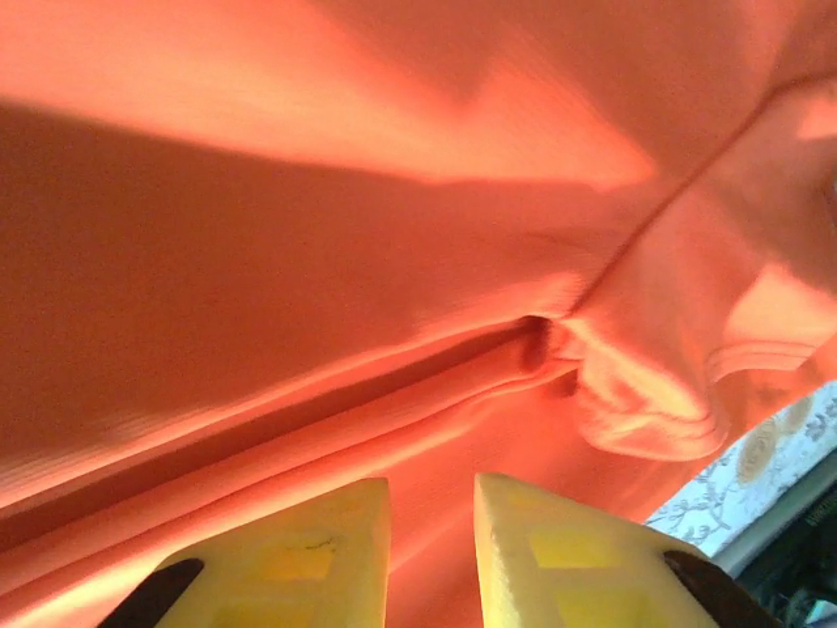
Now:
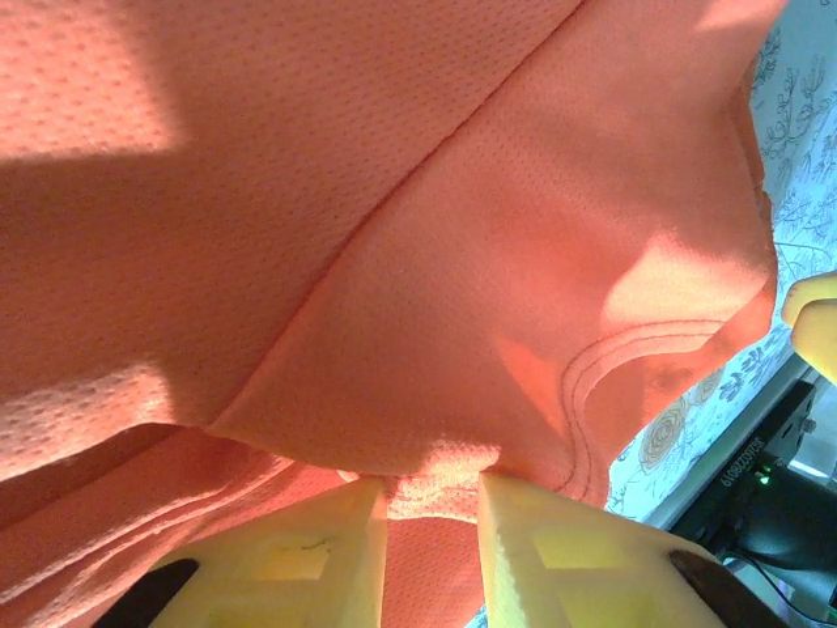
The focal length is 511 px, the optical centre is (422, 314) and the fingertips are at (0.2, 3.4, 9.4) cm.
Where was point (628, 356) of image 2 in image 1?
[741, 365]
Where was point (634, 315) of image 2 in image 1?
[749, 331]
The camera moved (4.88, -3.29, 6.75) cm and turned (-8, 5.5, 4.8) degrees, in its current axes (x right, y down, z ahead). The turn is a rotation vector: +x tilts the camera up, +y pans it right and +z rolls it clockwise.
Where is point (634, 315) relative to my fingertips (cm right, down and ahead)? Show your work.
Match in image 1: (749, 331)
Lens distortion: small
With the camera's turn undone = (749, 331) rotated by (8, -5.5, -4.8) degrees = (683, 236)
Parallax in y = 236 - 315 = -79 px
Pixels from centre = 236 - 314 = -78 px
Depth = (focal length × move down - pixels from centre × move ahead) / parallax = (511 × (-3.29) - (-78) × 6.75) / (-79) = (-1681.19 - (-526.5)) / (-79) = -1154.69 / (-79) = 14.6 cm
Right of the camera = (x - centre x) × depth / focal length = (634 - 422) × 14.6 / 511 = 6.1 cm
Down from the camera = (y - centre y) × depth / focal length = (315 - 314) × 14.6 / 511 = 0.0 cm
Offset = (right, down, depth) - fingertips = (6.1, 0.0, 14.6) - (0.2, 3.4, 9.4) = (5.9, -3.4, 5.2) cm
If I closed now, would that point be between the fingertips? no
